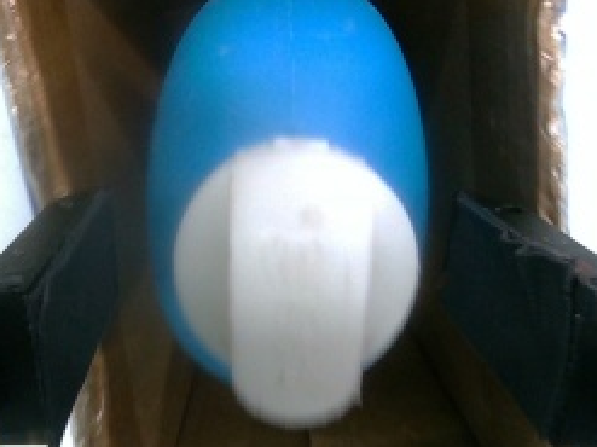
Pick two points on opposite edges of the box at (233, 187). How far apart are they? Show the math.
Physical size ≈ 9.1 cm
Opposite edges: (32, 187), (559, 187)
Apparent size = 559 - 32 = 527 px
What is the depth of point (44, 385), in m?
0.067
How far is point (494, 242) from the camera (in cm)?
8.0
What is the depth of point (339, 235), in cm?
6.4
